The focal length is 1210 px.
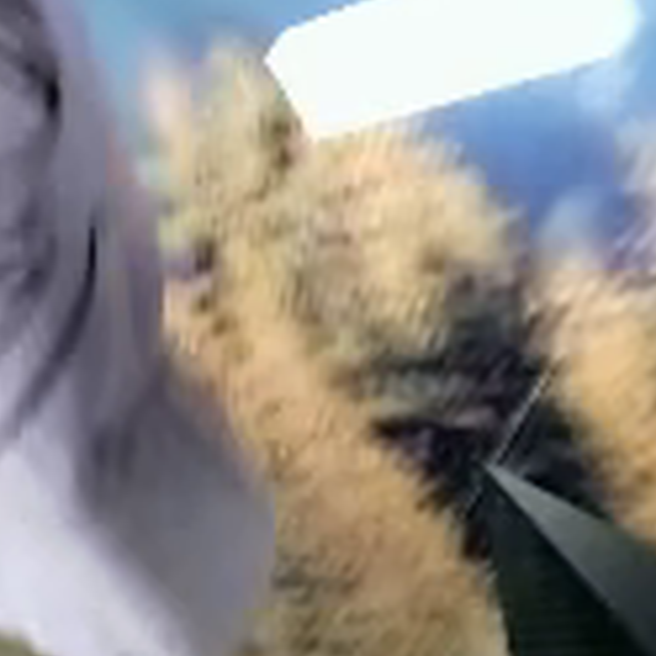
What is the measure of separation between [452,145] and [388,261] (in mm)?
30

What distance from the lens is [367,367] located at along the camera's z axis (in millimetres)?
270

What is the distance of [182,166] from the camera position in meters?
0.26

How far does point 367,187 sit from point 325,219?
0.50 inches

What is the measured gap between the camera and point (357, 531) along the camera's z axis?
0.29 metres

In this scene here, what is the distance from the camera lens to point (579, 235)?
235mm

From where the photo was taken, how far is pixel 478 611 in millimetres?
293

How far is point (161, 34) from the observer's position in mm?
248

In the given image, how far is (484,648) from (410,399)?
70 millimetres

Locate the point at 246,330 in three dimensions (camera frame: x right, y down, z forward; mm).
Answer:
(-19, 1, 279)

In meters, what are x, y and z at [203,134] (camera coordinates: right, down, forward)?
(-0.026, -0.041, 0.256)

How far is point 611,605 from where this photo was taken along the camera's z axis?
0.493 ft

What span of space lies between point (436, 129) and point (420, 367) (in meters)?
0.06

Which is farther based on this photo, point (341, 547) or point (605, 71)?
point (341, 547)

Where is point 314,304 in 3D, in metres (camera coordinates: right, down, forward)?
(-0.003, -0.005, 0.267)

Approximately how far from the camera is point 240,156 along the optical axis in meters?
0.26

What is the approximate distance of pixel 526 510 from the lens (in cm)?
17.9

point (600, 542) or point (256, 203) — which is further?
point (256, 203)

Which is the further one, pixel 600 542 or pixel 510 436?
pixel 510 436

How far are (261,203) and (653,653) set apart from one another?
0.14 metres
